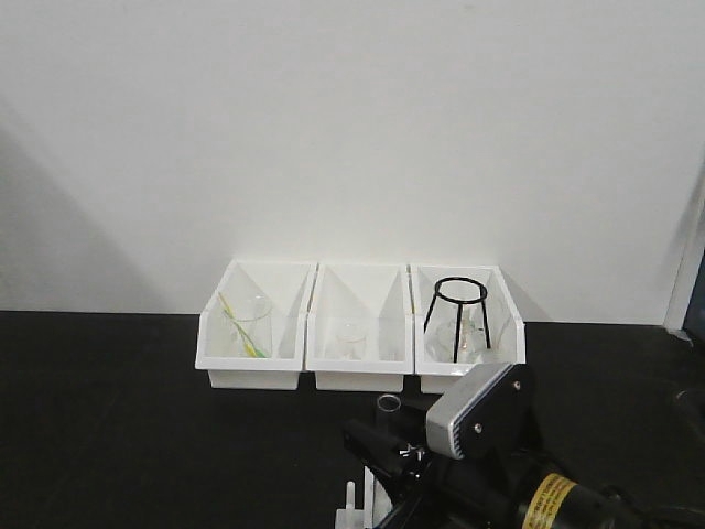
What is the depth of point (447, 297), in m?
0.95
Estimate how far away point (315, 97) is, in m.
0.85
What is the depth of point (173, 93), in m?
0.86
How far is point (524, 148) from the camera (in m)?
0.87
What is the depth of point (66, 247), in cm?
97.0
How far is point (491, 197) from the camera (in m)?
0.90
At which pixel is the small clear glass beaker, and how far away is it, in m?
(351, 337), 0.927 m
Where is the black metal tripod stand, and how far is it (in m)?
(474, 299), 0.951 m
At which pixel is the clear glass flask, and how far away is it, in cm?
(469, 349), 88.2 cm
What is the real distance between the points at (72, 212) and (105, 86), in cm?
23.3
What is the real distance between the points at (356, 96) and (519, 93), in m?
0.25
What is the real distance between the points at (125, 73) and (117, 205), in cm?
22.3
